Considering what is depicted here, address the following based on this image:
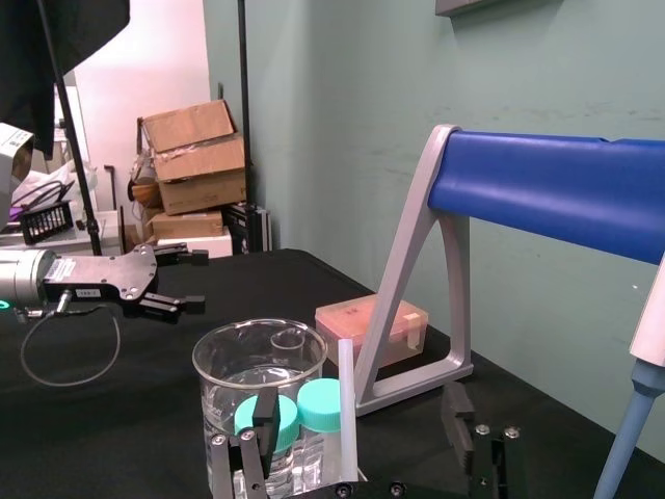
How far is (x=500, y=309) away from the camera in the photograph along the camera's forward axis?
2.650 feet

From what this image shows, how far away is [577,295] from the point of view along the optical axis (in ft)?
2.184

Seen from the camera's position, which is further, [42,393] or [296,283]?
[296,283]

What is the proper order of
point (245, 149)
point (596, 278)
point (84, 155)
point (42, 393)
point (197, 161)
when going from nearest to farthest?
point (42, 393) < point (596, 278) < point (245, 149) < point (197, 161) < point (84, 155)

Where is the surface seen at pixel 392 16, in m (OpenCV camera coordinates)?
(0.131, -0.568, 0.961)

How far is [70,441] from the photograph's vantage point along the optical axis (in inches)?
14.20

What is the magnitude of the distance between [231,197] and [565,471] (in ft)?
5.803

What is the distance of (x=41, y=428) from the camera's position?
14.72 inches

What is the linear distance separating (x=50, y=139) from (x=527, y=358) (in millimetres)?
1377

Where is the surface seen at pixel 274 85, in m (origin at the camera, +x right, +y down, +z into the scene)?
(-0.247, -0.680, 1.628)

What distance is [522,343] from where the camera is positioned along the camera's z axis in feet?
2.543

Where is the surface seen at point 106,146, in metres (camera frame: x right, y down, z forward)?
(-1.353, -0.648, 2.387)

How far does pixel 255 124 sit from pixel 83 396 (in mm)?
1655

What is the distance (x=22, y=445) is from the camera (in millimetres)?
356

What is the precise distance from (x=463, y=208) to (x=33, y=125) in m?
1.244

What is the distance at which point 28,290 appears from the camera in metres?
0.373

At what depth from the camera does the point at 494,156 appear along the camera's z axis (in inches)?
12.38

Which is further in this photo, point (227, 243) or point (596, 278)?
point (227, 243)

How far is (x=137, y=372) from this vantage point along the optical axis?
462 millimetres

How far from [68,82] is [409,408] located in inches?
102.29

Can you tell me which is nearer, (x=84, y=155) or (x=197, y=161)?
(x=197, y=161)

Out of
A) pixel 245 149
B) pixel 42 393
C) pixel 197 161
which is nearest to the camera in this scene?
pixel 42 393

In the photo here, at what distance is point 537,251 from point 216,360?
610 millimetres
